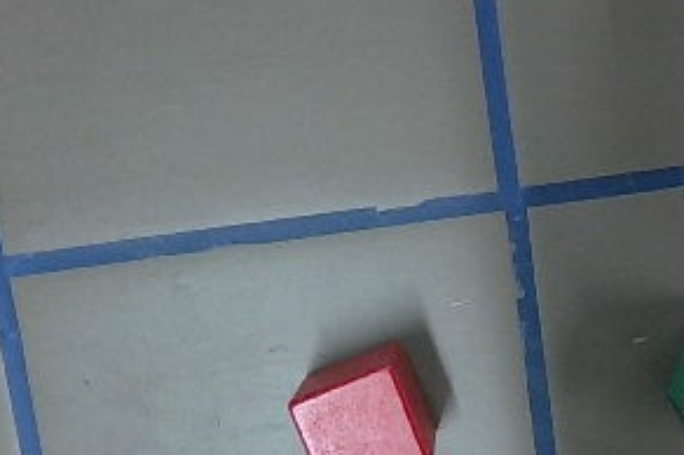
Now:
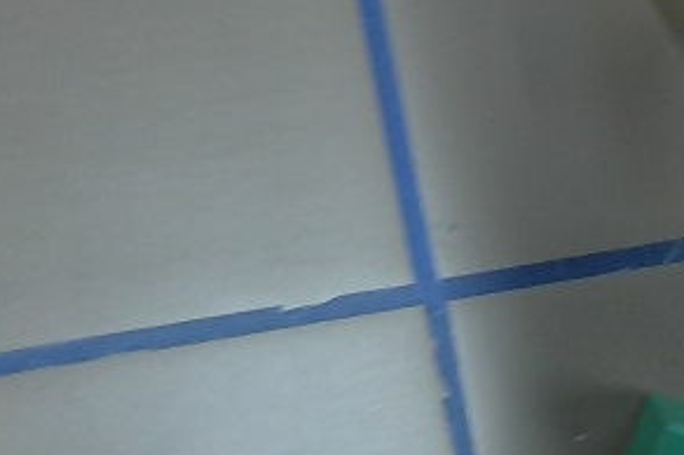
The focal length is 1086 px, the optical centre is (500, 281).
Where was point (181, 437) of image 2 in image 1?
[275, 326]
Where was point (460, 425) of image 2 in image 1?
[532, 324]
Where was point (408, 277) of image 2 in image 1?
[492, 185]
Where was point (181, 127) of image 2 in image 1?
[291, 37]
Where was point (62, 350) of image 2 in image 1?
[169, 241]
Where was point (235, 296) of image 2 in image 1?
[332, 196]
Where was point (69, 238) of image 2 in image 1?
[181, 135]
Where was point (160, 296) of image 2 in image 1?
[263, 193]
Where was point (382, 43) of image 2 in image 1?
out of view
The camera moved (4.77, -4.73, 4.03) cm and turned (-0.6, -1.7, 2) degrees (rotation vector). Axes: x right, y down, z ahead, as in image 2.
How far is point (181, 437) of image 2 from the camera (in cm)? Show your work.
Match in image 1: (275, 326)
Lens distortion: small
With the camera's turn undone = (275, 326) rotated by (0.6, 1.7, -2) degrees = (310, 322)
Parallax in x = 310 - 181 = 129 px
Pixels from centre = 310 - 500 = -190 px
Depth = (focal length * move right - pixels from centre * move ahead) / parallax = (1086 * 4.77 - (-190) * 4.03) / 129 = (5180.22 - (-765.7)) / 129 = 5945.92 / 129 = 46.1 cm
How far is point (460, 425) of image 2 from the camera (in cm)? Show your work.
Match in image 1: (532, 324)
Lens distortion: small
With the camera's turn undone = (532, 324) rotated by (0.6, 1.7, -2) degrees = (566, 311)
Parallax in y = 311 - 425 = -114 px
Pixels from centre = 311 - 281 = 30 px
Depth = (focal length * move down - pixels from centre * move ahead) / parallax = (1086 * (-4.73) - 30 * 4.03) / (-114) = (-5136.78 - 120.9) / (-114) = -5257.68 / (-114) = 46.1 cm
